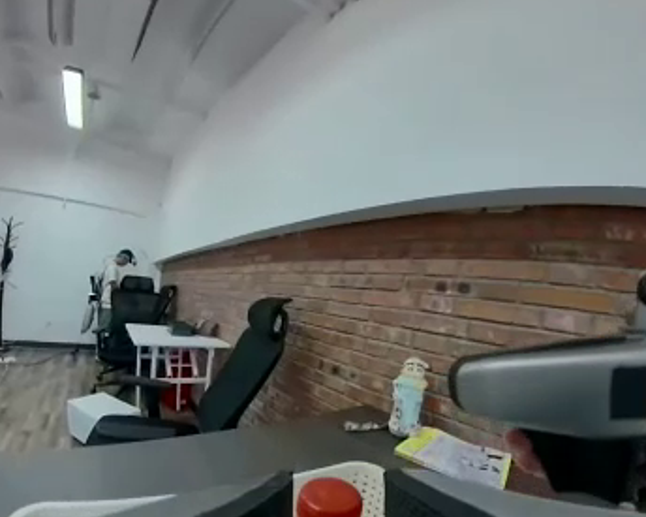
> depth check: pixel (586, 286) vs pixel (123, 113), which is farther
Pixel (123, 113) is the farther one.
> Give me the depth of pixel (363, 331).
It's about 101.3 centimeters away.
> how far away is pixel (539, 423) from the camera in this shot
Depth: 7.6 centimeters.
